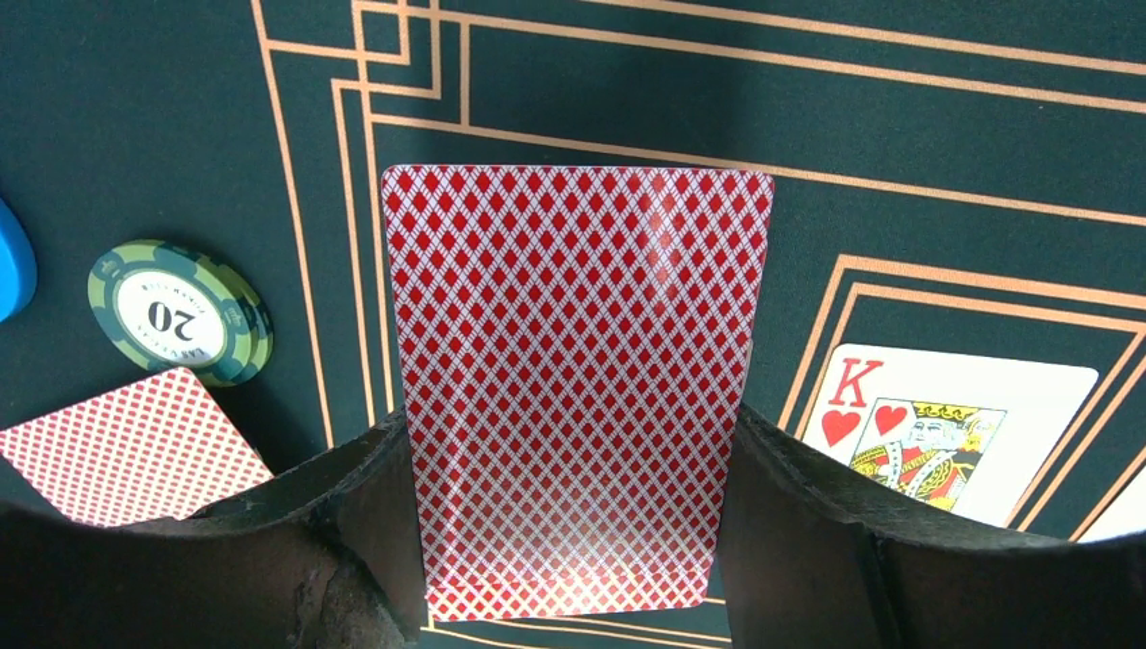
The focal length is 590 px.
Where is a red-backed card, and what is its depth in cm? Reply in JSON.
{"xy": [575, 271], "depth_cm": 9.5}
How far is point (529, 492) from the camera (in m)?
0.110
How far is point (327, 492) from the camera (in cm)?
8.0
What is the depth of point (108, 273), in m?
0.136
